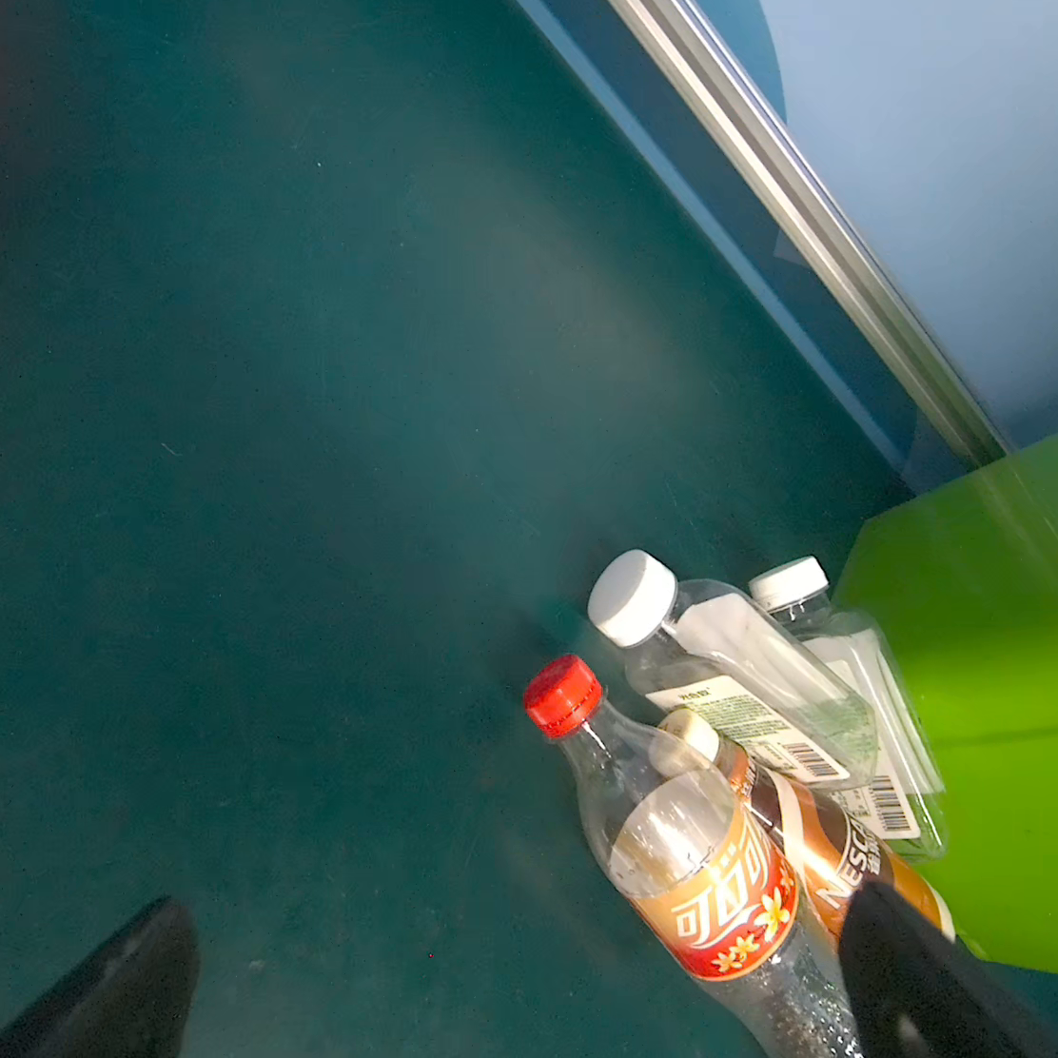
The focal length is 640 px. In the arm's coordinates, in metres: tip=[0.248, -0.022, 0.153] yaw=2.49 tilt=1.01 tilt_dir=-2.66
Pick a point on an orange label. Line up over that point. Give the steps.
Orange label: pixel (725, 916)
Spot straight below the gripper: (251, 875)
Gap right in the image ≈ 0.153 m
Gap up in the image ≈ -0.016 m
Image right, in the arm's axes = (cos(yaw), sin(yaw)) = (cos(2.49), sin(2.49)) = (-0.795, 0.606)
Image up, in the arm's axes = (-sin(yaw), cos(yaw)) = (-0.606, -0.795)
Move = gap right * image right + gap up * image up = 0.153 * (-0.795, 0.606) + (-0.016) * (-0.606, -0.795) = (-0.112, 0.105) m
Target = tip + move = (0.248, -0.022) + (-0.112, 0.105) = (0.136, 0.083) m
Length of the move = sqrt((-0.112)^2 + 0.105^2) = 0.154 m
Lined up to begin with (within 0.02 m)? 0.154 >= 0.02, so no
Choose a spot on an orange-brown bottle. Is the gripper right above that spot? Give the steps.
Orange-brown bottle: pixel (839, 853)
Spot straight below the gripper: (251, 875)
Gap right in the image ≈ 0.237 m
Gap up in the image ≈ 0.001 m
Image right, in the arm's axes = (cos(yaw), sin(yaw)) = (cos(2.49), sin(2.49)) = (-0.795, 0.606)
Image up, in the arm's axes = (-sin(yaw), cos(yaw)) = (-0.606, -0.795)
Move = gap right * image right + gap up * image up = 0.237 * (-0.795, 0.606) + 0.001 * (-0.606, -0.795) = (-0.189, 0.143) m
Target = tip + move = (0.248, -0.022) + (-0.189, 0.143) = (0.059, 0.121) m
Length of the move = sqrt((-0.189)^2 + 0.143^2) = 0.237 m
Lined up (within 0.02 m)? 0.237 >= 0.02, so no
